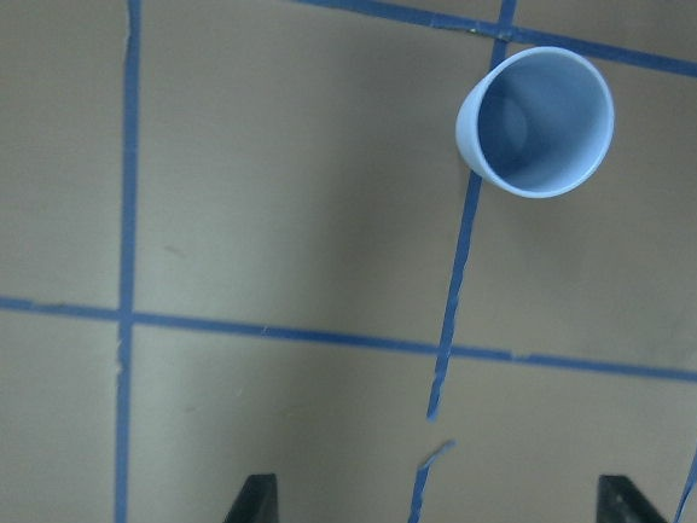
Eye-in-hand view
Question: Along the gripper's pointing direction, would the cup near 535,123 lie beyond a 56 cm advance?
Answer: no

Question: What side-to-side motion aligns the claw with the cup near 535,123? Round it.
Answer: Close to 9 cm right.

